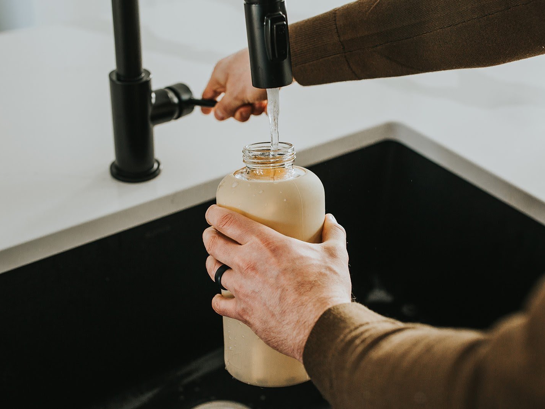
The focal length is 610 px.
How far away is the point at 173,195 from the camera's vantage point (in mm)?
745

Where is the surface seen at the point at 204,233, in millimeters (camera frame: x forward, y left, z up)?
(554, 62, -26)

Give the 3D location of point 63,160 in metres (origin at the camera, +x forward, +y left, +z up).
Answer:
(0.83, 0.28, 0.06)

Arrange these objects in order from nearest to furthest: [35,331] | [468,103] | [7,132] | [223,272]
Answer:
[223,272] < [35,331] < [7,132] < [468,103]

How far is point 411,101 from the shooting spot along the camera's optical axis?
1036 millimetres

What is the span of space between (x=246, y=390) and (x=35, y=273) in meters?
0.31

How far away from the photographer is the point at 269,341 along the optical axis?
0.49 metres

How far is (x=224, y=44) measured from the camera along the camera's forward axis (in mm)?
1217

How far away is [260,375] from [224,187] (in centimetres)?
19

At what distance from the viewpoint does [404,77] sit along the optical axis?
3.87 ft

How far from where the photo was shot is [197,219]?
777 mm

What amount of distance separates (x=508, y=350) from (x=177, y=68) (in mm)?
904

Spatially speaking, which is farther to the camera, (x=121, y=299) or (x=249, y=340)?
(x=121, y=299)

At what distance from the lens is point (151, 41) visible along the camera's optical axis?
1.23 metres

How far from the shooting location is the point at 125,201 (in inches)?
28.5

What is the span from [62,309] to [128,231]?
11cm

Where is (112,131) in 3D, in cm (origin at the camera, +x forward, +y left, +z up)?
(88, 23, 11)

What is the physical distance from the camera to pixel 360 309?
44 centimetres

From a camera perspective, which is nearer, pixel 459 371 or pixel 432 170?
pixel 459 371

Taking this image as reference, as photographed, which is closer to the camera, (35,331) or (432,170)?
(35,331)

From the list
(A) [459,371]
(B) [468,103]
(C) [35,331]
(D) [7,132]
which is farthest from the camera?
(B) [468,103]

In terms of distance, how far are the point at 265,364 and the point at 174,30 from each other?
0.90 m

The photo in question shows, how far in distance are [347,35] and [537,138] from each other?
1.24 feet
